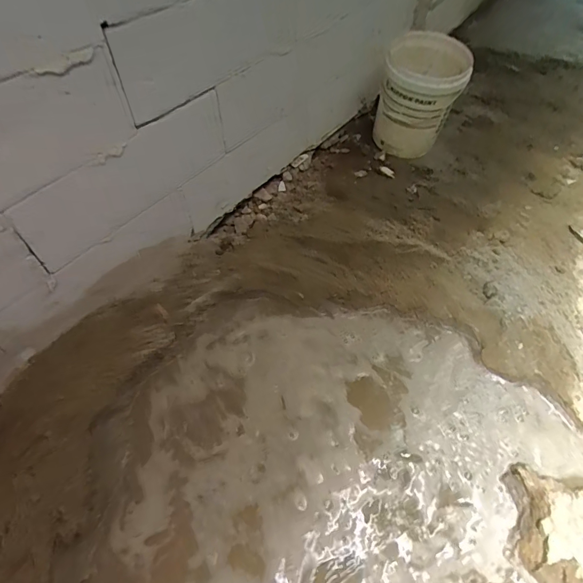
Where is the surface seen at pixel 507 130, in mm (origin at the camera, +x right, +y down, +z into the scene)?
(942, -704, 1737)

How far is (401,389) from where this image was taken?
0.876 meters

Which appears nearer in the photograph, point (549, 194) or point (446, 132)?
point (549, 194)

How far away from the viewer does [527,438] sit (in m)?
0.802

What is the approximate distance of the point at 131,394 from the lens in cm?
84.6

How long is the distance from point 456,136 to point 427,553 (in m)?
1.604

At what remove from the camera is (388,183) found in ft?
5.065

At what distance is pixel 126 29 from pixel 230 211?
64.7 cm

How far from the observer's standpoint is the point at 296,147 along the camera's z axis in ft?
4.819

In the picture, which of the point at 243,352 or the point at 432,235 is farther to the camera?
the point at 432,235

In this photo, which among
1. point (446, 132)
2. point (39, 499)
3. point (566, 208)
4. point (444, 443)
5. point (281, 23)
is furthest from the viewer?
point (446, 132)

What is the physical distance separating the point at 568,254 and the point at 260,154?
1051 millimetres

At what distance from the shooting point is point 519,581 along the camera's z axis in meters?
0.677

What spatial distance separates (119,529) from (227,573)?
213mm

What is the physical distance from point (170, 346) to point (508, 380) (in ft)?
2.475

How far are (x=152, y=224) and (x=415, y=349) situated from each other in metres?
0.761

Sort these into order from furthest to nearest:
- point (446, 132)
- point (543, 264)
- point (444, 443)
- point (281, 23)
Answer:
point (446, 132) → point (543, 264) → point (281, 23) → point (444, 443)

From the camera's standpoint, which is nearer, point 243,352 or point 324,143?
point 243,352

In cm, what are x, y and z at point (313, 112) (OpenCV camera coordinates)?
(8.2, -66.7, 148.3)

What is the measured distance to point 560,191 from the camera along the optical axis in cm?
146.7

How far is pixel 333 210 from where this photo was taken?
139.2 centimetres

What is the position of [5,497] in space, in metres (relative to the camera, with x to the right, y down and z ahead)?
(-0.488, 0.352, 0.681)

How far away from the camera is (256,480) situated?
0.772 m
